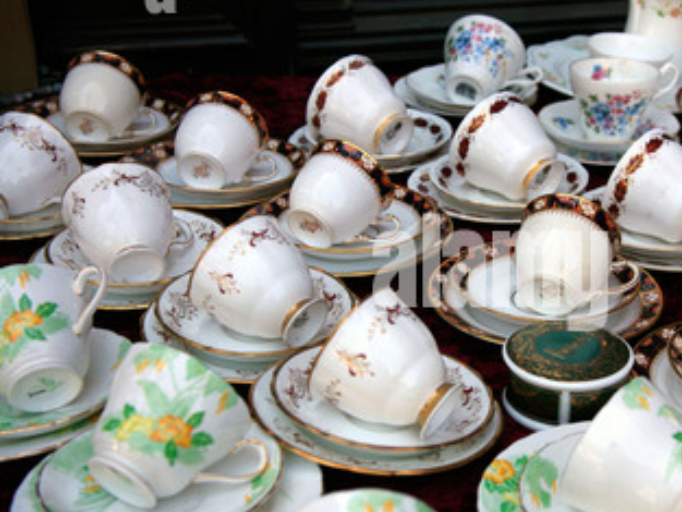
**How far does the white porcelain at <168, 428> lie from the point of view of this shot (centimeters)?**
I'd say 90.9 centimeters.

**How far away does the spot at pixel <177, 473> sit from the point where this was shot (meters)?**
Estimated at 0.915 meters.

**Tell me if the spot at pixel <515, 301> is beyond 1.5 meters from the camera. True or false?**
False.

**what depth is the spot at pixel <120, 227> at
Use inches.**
It's roughly 45.1 inches from the lens.

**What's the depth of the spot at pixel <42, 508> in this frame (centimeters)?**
90.4 centimeters or so.

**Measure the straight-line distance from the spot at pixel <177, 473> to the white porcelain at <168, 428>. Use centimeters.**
Best guess: 2.8 centimeters.

